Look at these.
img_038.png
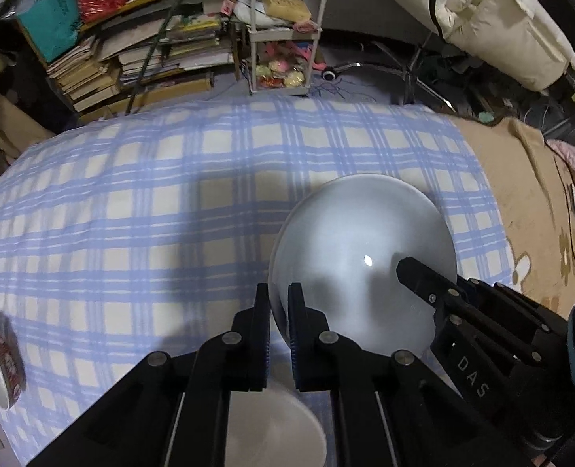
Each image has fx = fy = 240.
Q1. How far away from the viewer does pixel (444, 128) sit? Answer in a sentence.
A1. From the lens, pixel (444, 128) is about 278 mm away.

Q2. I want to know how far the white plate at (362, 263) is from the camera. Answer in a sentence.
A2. Measured from the camera, the white plate at (362, 263) is 163 mm away.

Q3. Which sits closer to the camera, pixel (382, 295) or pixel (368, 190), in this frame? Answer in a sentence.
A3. Comparing how far pixel (382, 295) and pixel (368, 190) are from the camera, the nearer is pixel (368, 190).

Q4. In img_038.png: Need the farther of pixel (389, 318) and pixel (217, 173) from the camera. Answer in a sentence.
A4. Of pixel (389, 318) and pixel (217, 173), the one with the larger depth is pixel (217, 173).

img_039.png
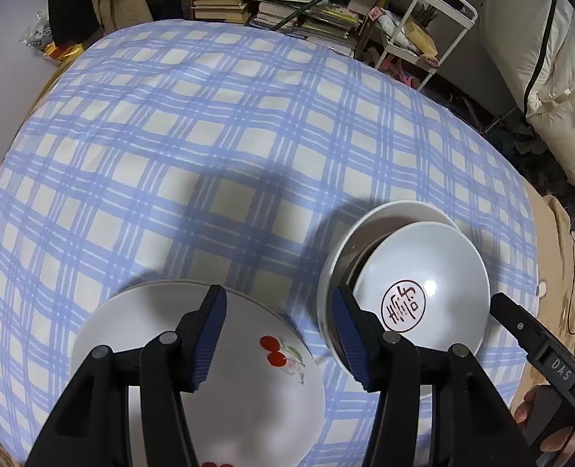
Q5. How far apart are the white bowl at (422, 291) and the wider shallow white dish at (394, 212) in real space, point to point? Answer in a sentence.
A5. As the crow flies, the white bowl at (422, 291) to the wider shallow white dish at (394, 212) is 70 mm.

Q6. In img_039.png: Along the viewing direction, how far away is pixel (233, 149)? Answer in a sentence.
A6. The camera's distance to pixel (233, 149) comes out to 200 mm.

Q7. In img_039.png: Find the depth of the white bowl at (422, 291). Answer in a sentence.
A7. The estimated depth of the white bowl at (422, 291) from the camera is 168 mm.

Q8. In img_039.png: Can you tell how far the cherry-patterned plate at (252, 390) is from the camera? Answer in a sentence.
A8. The picture puts the cherry-patterned plate at (252, 390) at a depth of 157 mm.

